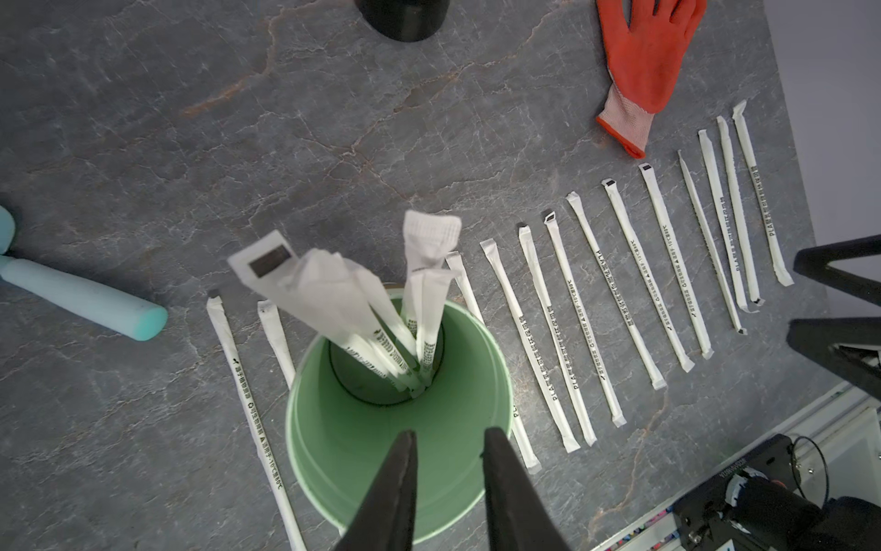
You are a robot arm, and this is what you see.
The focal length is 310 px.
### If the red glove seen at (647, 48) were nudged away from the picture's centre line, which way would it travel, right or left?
right

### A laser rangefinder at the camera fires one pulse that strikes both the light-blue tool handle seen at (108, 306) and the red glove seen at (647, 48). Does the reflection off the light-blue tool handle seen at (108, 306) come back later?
no

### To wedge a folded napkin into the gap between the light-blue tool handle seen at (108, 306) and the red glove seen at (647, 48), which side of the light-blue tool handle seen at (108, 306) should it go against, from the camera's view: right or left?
right

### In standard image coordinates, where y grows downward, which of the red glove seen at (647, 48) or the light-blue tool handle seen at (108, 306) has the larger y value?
the light-blue tool handle

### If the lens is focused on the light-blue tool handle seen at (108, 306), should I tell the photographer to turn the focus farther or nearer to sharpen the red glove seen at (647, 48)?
farther

